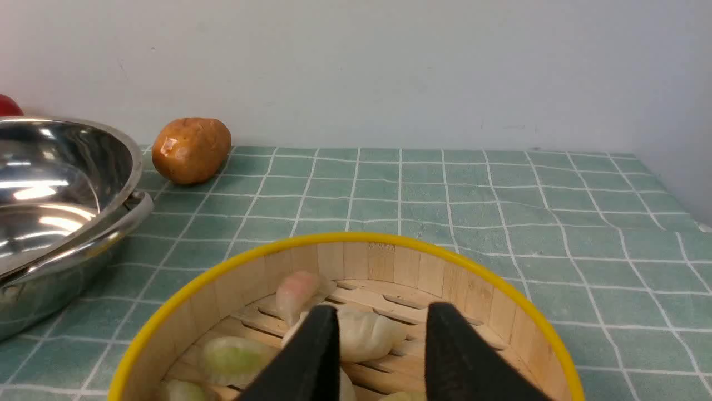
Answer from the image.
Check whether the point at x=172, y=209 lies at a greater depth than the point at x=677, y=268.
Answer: Yes.
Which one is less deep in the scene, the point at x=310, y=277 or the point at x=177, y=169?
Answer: The point at x=310, y=277.
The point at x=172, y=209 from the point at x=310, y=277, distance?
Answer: 21.4cm.
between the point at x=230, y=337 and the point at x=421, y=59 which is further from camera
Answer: The point at x=421, y=59.
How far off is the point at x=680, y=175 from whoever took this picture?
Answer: 54.1cm.
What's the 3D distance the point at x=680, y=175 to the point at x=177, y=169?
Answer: 51.6cm.
